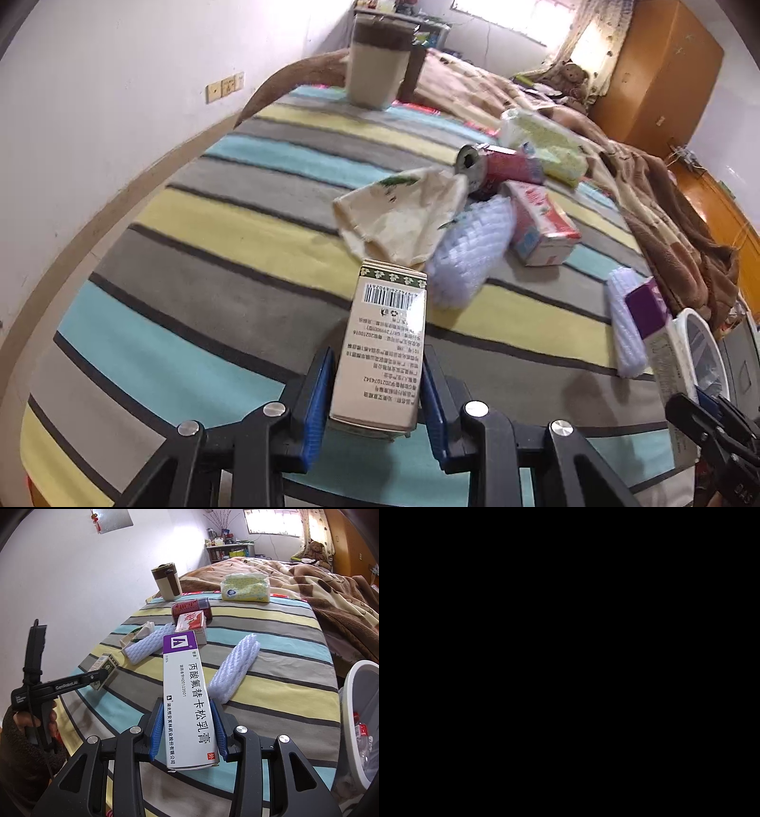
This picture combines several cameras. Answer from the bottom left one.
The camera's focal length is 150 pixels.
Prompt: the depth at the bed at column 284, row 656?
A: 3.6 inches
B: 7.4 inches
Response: B: 7.4 inches

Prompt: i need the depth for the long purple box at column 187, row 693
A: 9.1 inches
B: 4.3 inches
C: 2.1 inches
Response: B: 4.3 inches

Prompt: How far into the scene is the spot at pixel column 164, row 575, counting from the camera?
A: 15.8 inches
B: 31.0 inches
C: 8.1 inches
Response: A: 15.8 inches

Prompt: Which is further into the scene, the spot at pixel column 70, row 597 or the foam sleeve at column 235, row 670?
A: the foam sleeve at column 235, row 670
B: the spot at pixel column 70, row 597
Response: B: the spot at pixel column 70, row 597

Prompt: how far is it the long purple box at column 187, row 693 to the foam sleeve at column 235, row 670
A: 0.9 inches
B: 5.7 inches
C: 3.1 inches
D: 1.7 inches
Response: C: 3.1 inches

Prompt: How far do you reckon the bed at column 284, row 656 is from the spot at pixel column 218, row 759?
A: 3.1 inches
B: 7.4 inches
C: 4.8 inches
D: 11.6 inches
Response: B: 7.4 inches

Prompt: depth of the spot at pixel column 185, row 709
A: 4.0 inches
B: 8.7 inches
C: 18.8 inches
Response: A: 4.0 inches

